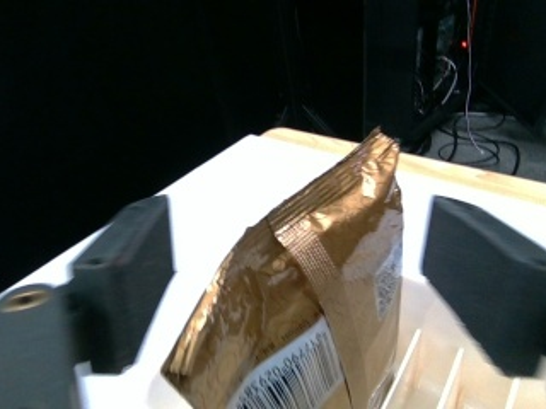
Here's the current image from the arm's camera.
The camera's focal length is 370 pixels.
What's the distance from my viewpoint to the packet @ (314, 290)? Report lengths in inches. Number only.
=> 3.8
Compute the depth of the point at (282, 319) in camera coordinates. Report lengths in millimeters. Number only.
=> 95
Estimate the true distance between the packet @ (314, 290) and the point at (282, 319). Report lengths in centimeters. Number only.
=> 1.1
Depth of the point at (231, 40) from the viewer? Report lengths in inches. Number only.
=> 50.2
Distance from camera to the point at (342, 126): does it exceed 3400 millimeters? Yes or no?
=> no
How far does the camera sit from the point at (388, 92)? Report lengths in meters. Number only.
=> 1.456
